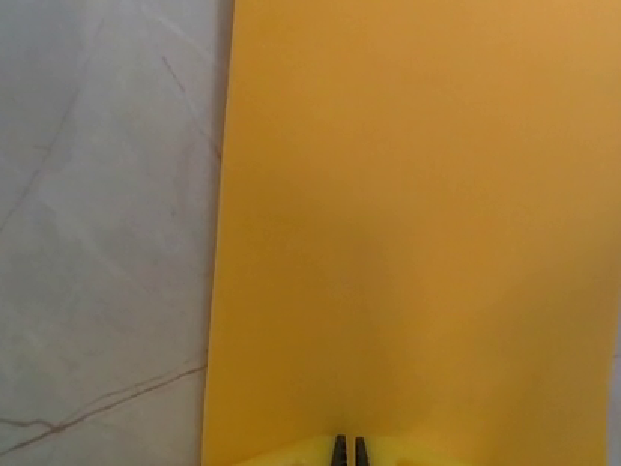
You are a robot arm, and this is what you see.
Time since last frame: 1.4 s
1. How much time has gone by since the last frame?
1.4 s
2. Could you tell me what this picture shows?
A gripper's dark tips at the bottom edge point towards a plain, flat orange-yellow sheet lying on a pale grey, marble-like surface with brownish veins.
3. Depth estimate for point <125, 286>, please. (Unit: centimeters) Roughly is fine. Spell it out.
seven centimetres
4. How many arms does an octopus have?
An octopus has eight arms.
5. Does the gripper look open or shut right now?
Nearly closed, with a thin gap
6. How far away from the viewer does point <597, 208> sit in centimeters? Roughly is fine. Spell it out.
eleven centimetres
7. Looking at this photo, what's the depth of the sheet seen at <429, 182> in centimeters? Roughly is fine. Spell it out.
nine centimetres
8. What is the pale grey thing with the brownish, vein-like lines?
A marble-like surface
